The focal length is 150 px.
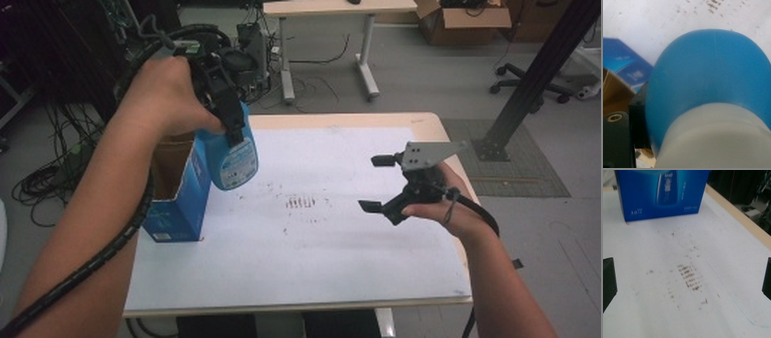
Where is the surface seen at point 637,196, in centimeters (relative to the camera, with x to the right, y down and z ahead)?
(-13.2, -15.4, 39.5)

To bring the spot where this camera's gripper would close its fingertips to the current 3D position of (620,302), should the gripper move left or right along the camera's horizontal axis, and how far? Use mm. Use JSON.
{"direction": "left", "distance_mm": 123}

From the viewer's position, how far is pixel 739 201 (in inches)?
82.36

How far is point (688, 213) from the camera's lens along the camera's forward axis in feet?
1.675

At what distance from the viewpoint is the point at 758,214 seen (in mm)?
1699

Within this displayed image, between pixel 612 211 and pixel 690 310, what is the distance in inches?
15.22

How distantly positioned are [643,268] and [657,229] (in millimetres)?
149

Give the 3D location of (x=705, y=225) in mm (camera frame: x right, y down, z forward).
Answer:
(57, -90, 487)

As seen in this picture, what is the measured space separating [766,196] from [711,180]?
0.921 metres

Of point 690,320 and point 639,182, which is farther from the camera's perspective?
point 639,182

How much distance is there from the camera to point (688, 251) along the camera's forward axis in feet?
1.294

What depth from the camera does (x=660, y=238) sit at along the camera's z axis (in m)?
0.410

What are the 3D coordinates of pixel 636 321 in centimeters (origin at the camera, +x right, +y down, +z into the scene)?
(-8.6, 11.6, 25.5)

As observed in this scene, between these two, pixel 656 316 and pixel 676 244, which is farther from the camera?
pixel 676 244

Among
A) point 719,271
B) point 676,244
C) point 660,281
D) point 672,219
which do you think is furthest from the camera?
point 672,219

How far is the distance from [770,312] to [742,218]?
374mm

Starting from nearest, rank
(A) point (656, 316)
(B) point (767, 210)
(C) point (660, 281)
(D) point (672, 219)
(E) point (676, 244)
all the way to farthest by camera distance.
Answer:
1. (A) point (656, 316)
2. (C) point (660, 281)
3. (E) point (676, 244)
4. (D) point (672, 219)
5. (B) point (767, 210)

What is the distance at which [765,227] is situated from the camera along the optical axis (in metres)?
1.581

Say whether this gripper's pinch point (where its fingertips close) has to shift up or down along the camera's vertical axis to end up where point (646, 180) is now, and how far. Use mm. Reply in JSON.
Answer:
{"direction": "up", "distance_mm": 192}

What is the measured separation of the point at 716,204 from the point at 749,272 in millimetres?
327

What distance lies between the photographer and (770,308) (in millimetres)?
317

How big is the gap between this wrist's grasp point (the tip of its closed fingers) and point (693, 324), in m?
0.196

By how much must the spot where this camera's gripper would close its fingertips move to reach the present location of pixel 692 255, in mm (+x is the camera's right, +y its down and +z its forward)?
(12, -2, 273)

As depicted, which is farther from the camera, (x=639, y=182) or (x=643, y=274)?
(x=639, y=182)

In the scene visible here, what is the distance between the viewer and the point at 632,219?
0.438 m

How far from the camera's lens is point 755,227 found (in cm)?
55.1

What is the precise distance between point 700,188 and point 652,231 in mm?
196
